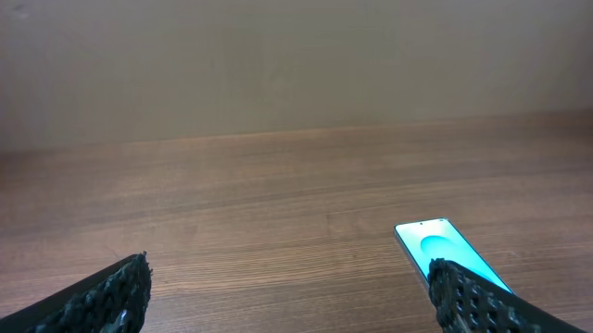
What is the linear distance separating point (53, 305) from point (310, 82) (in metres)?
0.561

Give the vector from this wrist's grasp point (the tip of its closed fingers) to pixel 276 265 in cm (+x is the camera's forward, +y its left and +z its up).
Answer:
(22.0, 2.1, -6.9)

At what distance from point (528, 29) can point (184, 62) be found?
25.85 inches

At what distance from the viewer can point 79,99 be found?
54.9cm

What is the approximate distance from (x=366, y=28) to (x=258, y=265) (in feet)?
1.493

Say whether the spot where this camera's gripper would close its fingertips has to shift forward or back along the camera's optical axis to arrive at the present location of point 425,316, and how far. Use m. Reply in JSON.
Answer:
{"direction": "forward", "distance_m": 0.164}

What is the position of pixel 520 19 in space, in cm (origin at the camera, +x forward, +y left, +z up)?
(56.5, -42.4, 28.1)

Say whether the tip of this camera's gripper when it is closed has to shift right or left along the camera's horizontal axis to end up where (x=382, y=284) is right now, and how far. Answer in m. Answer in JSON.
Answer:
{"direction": "right", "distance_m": 0.083}

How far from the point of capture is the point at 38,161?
53.5cm

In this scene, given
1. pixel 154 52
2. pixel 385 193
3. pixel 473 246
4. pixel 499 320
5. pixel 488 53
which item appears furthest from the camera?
pixel 488 53

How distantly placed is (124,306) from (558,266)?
1.268ft

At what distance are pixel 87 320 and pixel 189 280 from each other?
0.254m

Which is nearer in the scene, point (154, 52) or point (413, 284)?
point (413, 284)

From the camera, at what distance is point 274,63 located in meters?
0.557

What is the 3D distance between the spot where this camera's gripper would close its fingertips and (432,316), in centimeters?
22.4

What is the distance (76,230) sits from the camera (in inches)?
14.63

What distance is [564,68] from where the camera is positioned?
2.053 feet

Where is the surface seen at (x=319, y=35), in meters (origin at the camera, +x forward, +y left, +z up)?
(0.541, -0.040, 0.239)

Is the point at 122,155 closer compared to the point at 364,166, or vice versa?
the point at 364,166

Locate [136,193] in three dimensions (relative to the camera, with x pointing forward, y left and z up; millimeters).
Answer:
(439, 236, -39)

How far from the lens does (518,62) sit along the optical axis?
0.607 m

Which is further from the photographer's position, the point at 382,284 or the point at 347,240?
the point at 347,240

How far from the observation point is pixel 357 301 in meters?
0.275

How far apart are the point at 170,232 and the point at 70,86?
382 mm

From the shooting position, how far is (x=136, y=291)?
86 millimetres

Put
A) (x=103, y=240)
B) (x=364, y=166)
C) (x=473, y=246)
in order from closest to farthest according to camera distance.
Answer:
(x=473, y=246)
(x=103, y=240)
(x=364, y=166)

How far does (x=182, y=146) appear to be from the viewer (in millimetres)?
571
